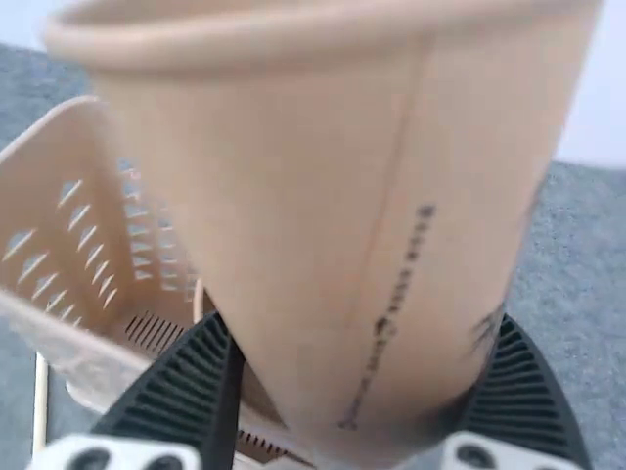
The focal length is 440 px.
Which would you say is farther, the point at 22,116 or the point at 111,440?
the point at 22,116

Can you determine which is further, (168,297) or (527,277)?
(527,277)

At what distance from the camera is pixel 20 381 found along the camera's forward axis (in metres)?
0.241

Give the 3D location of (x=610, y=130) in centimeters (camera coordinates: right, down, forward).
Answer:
(29.0, -10.6, 44.6)

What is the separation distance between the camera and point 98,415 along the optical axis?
0.243 metres

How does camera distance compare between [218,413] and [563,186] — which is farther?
[563,186]

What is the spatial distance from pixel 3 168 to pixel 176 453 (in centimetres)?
12.6

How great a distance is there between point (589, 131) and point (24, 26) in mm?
520

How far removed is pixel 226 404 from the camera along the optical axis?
0.303ft

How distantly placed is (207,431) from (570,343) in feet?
1.134

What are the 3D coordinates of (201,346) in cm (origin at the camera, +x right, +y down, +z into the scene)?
(-2.8, 2.5, 10.2)

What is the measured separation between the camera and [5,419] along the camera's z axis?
0.230m

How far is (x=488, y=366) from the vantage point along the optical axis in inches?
3.76

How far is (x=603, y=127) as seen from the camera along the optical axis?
1.454 feet

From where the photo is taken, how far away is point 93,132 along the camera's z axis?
0.178 meters

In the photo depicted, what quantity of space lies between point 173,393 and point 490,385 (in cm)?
6.4

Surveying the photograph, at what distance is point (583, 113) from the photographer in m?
0.427

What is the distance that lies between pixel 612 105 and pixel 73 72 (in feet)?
1.592

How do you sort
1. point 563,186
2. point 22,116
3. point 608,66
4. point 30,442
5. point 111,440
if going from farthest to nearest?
1. point 563,186
2. point 608,66
3. point 22,116
4. point 30,442
5. point 111,440

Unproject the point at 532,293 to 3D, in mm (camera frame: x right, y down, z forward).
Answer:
(173, 48, 367)

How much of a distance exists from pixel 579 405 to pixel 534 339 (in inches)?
2.10

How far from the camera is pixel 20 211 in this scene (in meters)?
0.162

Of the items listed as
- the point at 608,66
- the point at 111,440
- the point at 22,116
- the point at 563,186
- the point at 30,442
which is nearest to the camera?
the point at 111,440
